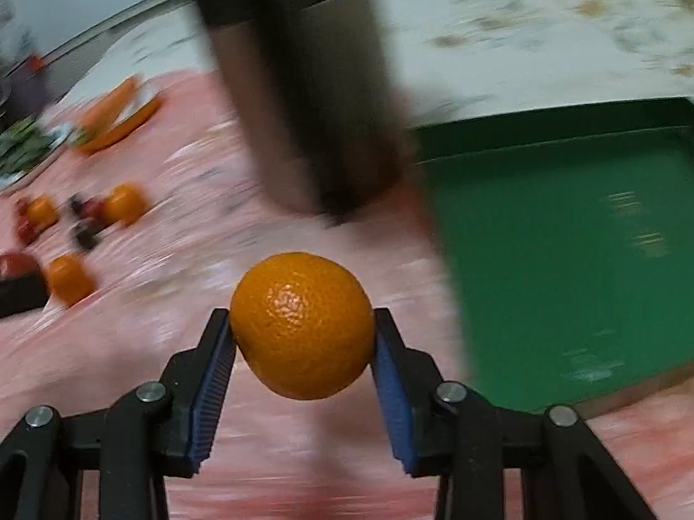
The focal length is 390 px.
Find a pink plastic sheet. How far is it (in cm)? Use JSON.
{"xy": [302, 495], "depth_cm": 13.2}
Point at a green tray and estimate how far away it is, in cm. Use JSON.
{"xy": [617, 242], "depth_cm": 18.3}
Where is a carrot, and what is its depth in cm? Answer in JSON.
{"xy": [102, 114], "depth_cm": 52.8}
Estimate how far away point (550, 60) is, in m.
0.35
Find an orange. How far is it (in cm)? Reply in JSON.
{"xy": [302, 316], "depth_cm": 9.5}
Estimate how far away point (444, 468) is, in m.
0.06
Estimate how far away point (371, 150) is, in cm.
27.6
